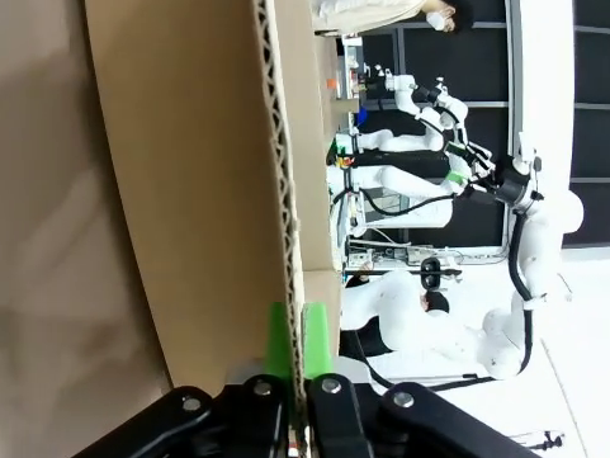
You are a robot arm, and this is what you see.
the point at <443, 72> camera distance	14.7 feet
farther-by the point at <597, 367> vs the point at <113, 198>	10.0 feet
estimated depth of the point at <592, 156>	14.5 feet
sensor-to-point at <512, 319> distance	3.7 feet
the point at <149, 354> depth	0.9 feet
